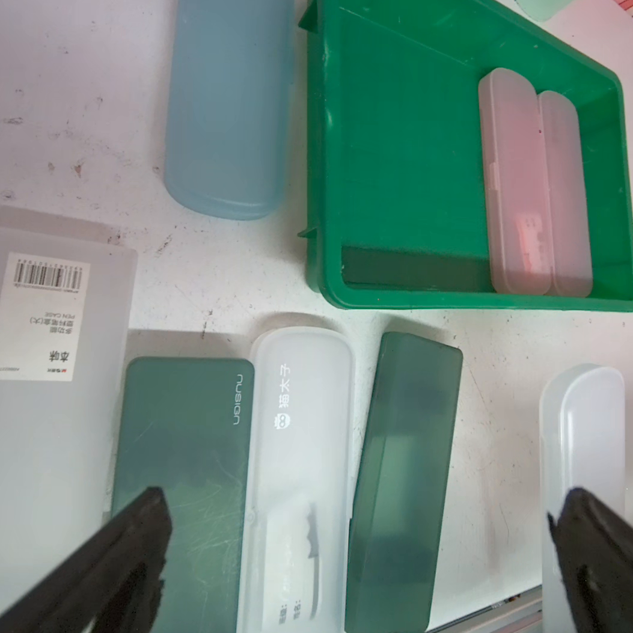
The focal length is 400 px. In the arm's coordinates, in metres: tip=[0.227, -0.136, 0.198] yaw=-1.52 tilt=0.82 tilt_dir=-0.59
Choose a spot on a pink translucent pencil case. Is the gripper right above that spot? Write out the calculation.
Pink translucent pencil case: at (530, 127)
Where the gripper would land: (208, 418)
Offset right in the image ≈ 0.301 m
Offset up in the image ≈ 0.249 m
Image right, in the arm's axes = (cos(yaw), sin(yaw)) = (cos(-1.52), sin(-1.52)) = (0.051, -0.999)
Image up, in the arm's axes = (-sin(yaw), cos(yaw)) = (0.999, 0.051)
Move = offset right × image right + offset up × image up = 0.301 × (0.051, -0.999) + 0.249 × (0.999, 0.051) = (0.264, -0.288) m
Goal = tip + move = (0.227, -0.136) + (0.264, -0.288) = (0.491, -0.424) m
Distance to move = √(0.264² + (-0.288)²) = 0.391 m
Lined up (within 0.02 m)? 0.391 ≥ 0.02, so no
